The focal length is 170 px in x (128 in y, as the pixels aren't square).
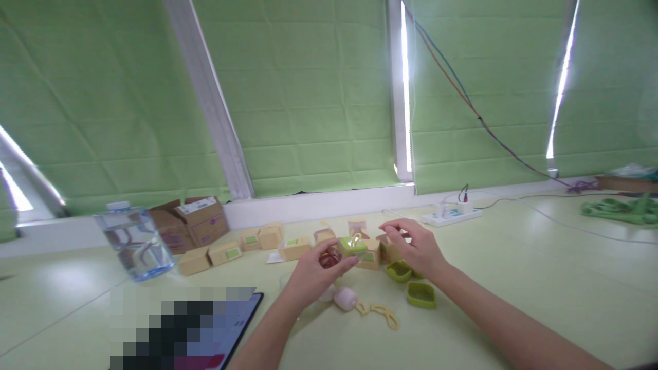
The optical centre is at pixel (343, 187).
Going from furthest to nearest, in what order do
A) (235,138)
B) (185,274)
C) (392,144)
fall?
(392,144)
(235,138)
(185,274)

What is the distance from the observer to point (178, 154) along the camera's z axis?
0.762 metres

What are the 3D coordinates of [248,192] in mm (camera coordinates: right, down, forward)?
(-435, 32, 768)

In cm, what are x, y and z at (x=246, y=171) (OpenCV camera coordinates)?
(-45.6, -10.0, 79.3)

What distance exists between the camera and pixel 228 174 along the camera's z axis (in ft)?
2.429

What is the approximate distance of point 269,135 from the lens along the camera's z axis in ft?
2.501

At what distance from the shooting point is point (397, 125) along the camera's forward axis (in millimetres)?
782

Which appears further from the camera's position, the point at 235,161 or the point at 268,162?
the point at 268,162

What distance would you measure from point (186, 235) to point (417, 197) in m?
0.884

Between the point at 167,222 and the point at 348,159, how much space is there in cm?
71.5

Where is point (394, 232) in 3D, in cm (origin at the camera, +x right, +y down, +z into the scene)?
(8.6, 10.2, 28.2)

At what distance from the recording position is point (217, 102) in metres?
0.655

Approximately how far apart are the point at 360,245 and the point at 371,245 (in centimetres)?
11.3

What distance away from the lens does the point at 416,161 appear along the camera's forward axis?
2.452ft

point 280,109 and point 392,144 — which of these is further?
point 392,144

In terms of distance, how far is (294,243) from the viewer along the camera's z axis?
454 millimetres

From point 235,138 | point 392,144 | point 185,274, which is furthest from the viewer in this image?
point 392,144

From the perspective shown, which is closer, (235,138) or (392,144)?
(235,138)

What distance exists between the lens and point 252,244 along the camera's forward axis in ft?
1.701

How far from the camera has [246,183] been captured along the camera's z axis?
0.761 metres

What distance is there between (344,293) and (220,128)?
0.846m

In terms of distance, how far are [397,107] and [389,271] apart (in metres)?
0.832

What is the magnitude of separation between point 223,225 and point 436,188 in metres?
0.944
